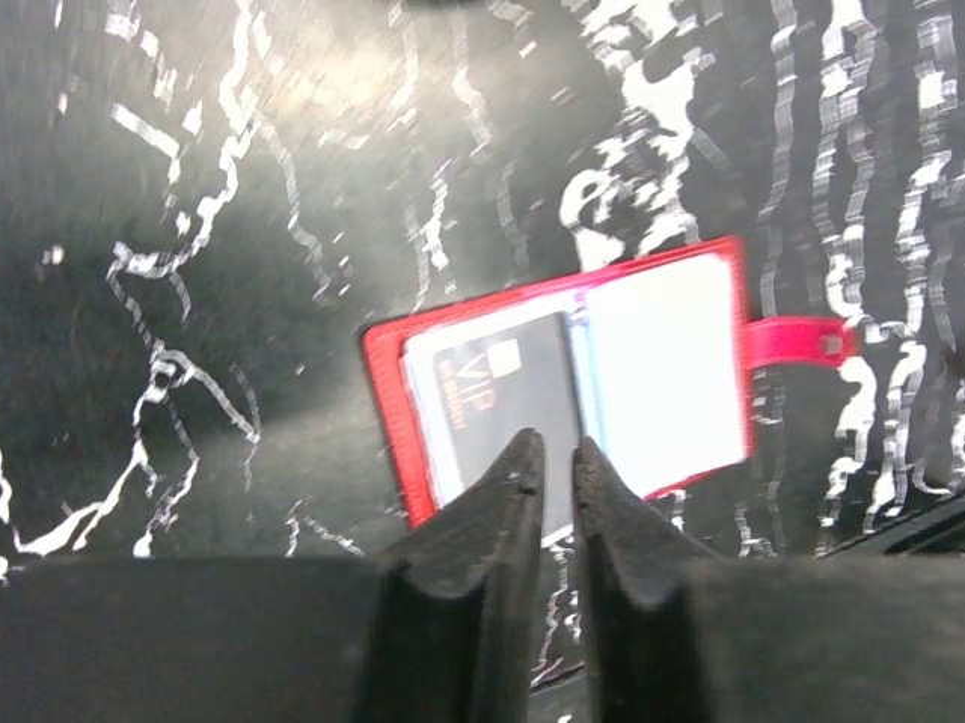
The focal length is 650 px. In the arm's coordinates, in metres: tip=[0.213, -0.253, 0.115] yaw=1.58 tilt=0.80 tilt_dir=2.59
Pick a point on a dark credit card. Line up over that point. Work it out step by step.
Dark credit card: at (504, 375)
Going straight down, the gripper lands at: (444, 373)
Gap right in the image ≈ 0.021 m
Gap up in the image ≈ -0.003 m
Image right, in the arm's axes = (cos(yaw), sin(yaw)) = (cos(1.58), sin(1.58)) = (-0.009, 1.000)
Image up, in the arm's axes = (-sin(yaw), cos(yaw)) = (-1.000, -0.009)
Move = gap right · image right + gap up · image up = 0.021 · (-0.009, 1.000) + (-0.003) · (-1.000, -0.009) = (0.003, 0.021) m
Goal = tip + move = (0.213, -0.253) + (0.003, 0.021) = (0.216, -0.232) m
Distance to move = √(0.003² + 0.021²) = 0.021 m
Already lined up (within 0.02 m)? 0.021 ≥ 0.02, so no
